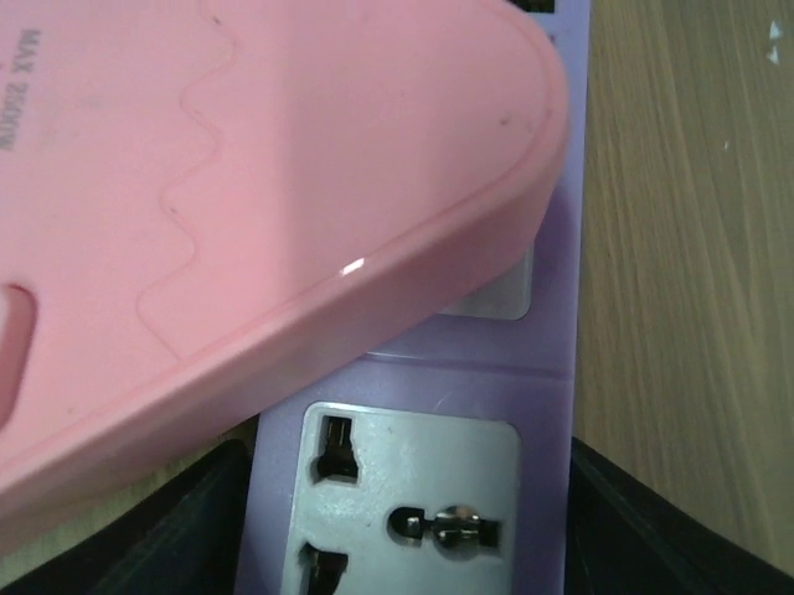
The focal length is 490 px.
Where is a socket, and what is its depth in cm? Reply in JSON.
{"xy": [423, 523], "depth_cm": 7.3}
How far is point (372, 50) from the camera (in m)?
0.05
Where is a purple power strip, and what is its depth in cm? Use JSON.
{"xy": [505, 371], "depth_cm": 7.4}
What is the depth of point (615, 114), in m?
0.14
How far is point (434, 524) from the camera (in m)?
0.07
